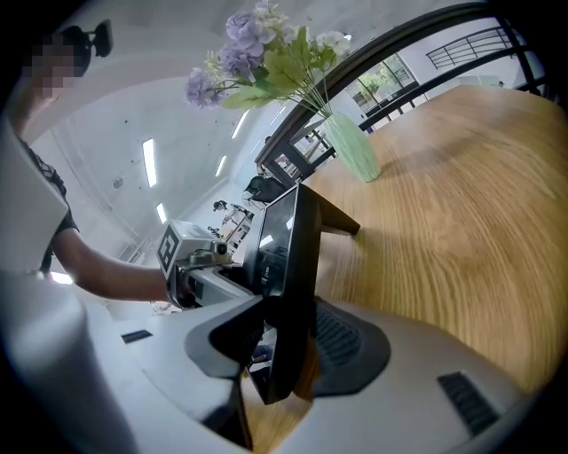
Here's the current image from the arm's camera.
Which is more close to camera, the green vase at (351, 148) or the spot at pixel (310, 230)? The spot at pixel (310, 230).
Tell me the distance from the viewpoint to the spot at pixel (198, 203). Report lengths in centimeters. ~472.6 centimeters.
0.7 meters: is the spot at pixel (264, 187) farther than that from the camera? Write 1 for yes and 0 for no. 1
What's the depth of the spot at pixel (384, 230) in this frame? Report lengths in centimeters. ~13.1 centimeters.
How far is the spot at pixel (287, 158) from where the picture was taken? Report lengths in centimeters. ~63.3 centimeters.
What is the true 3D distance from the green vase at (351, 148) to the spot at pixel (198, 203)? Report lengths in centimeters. ~588.2 centimeters.
